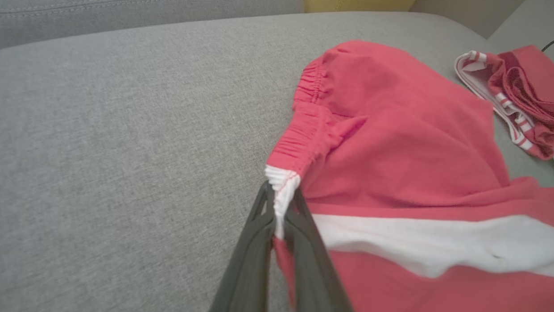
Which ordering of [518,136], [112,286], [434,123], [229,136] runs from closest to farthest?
[112,286] → [434,123] → [229,136] → [518,136]

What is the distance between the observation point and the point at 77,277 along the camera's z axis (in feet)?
0.305

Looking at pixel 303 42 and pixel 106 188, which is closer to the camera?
pixel 106 188

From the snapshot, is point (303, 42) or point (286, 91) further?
point (303, 42)

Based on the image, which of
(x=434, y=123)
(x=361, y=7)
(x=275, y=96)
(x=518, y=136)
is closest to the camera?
(x=434, y=123)

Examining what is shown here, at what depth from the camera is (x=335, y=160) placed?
11.3 centimetres

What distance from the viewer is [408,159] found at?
11.1 centimetres

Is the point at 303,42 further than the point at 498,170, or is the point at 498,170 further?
the point at 303,42

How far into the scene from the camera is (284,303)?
104mm

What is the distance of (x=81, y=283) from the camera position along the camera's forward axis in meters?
0.092

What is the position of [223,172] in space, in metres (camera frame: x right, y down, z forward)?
(-0.033, 0.010, 0.134)

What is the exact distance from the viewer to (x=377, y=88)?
0.138m

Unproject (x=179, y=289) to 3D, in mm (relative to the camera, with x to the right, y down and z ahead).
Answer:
(-46, 63, 98)

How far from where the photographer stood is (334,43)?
0.250 meters

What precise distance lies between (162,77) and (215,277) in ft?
0.496

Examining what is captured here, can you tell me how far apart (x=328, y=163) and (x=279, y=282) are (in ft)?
0.217

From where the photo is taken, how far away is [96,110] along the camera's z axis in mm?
144

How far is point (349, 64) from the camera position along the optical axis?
150 mm

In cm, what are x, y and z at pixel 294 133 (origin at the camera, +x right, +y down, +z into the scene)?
(0.9, -1.2, 11.9)

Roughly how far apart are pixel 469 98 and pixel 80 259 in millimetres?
251

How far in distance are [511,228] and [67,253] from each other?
0.217 meters

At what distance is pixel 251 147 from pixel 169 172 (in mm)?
53

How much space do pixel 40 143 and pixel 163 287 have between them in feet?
0.378
